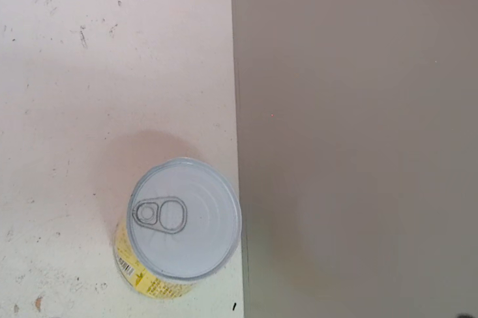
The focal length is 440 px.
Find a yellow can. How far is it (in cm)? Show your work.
Pixel: (176, 241)
Endpoints: (128, 207), (231, 255)
Span in pixels = sqrt((231 - 128)**2 + (255 - 207)**2) = 114 px
Physical span ~ 7.0 cm
Distance = focal length * physical span / span in pixels = 440 * 7.0 / 114 = 27.0 cm
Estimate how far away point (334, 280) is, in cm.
22.4
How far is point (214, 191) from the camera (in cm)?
29.4
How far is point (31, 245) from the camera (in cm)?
29.1
